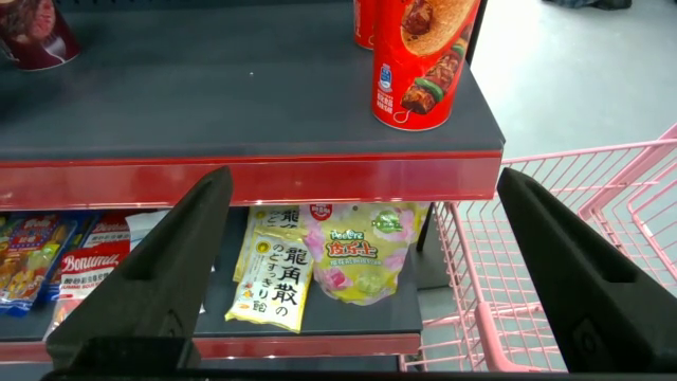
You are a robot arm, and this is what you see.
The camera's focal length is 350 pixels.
Identify whichever of the spot at pixel <68, 289> and the spot at pixel <304, 114> lies farther from the camera.
1: the spot at pixel <68, 289>
2: the spot at pixel <304, 114>
1
In three-dimensional space, how far apart are the spot at pixel <154, 42> and the spot at pixel <22, 326>?
1: 114 cm
2: 56 cm
3: 230 cm
4: 465 cm
2
what is distance of the spot at pixel <437, 107> to the camera
1: 26 cm
2: 122 cm
3: 262 cm
4: 57 cm
1
Which of the two, the spot at pixel <294, 320> or the spot at pixel <154, 42>, is further from the camera?
1: the spot at pixel <294, 320>
2: the spot at pixel <154, 42>
1
Looking at this photo, is the spot at pixel <380, 144> or the spot at pixel <22, 326> farther from where the picture was taken?
1: the spot at pixel <22, 326>
2: the spot at pixel <380, 144>
1
Distance of the spot at pixel <304, 114> relative to the spot at pixel <294, 320>?
1: 105 cm
2: 40 cm
3: 25 cm
4: 65 cm
2
I'm wondering how far the spot at pixel <437, 107> is from the spot at pixel <380, 144>.
1: 23 cm
2: 5 cm
3: 11 cm
4: 2 cm
2
